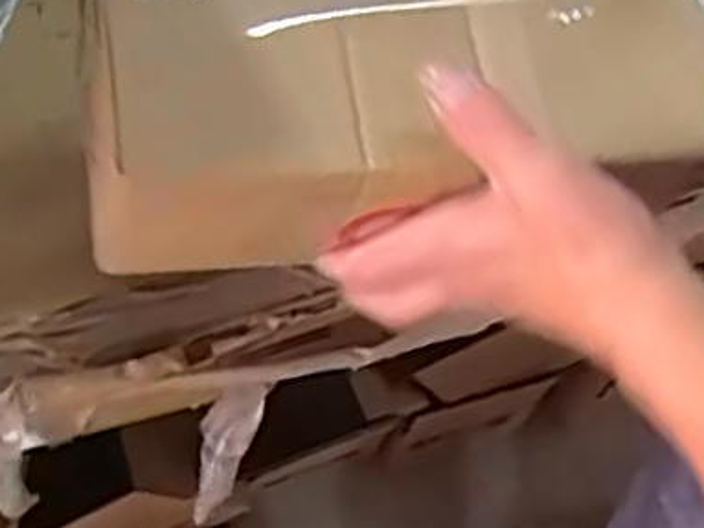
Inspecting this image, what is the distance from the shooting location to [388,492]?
1326mm

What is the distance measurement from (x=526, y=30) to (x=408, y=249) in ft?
0.341

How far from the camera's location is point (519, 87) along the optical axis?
0.457m

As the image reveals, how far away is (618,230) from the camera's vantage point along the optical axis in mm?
419

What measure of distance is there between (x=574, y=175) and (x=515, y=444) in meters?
0.967

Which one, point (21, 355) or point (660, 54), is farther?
point (21, 355)

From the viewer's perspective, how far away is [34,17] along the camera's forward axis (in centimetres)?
69.0

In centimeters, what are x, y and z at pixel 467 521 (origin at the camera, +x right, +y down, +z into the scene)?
(13.0, 29.9, 133.0)

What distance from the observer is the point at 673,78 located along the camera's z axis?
47.6cm

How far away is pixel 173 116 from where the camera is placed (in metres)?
0.444

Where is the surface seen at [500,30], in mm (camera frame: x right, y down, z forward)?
(61, -98, 466)

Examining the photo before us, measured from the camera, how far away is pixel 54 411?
57.0cm

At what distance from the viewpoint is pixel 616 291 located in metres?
0.415

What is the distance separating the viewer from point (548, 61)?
464 millimetres

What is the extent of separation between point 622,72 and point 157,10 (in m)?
0.196

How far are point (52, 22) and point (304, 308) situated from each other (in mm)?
265

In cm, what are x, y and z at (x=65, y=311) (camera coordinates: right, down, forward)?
(-16.0, 2.7, 59.3)

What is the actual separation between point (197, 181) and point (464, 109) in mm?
124

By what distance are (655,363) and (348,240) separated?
13.6 centimetres
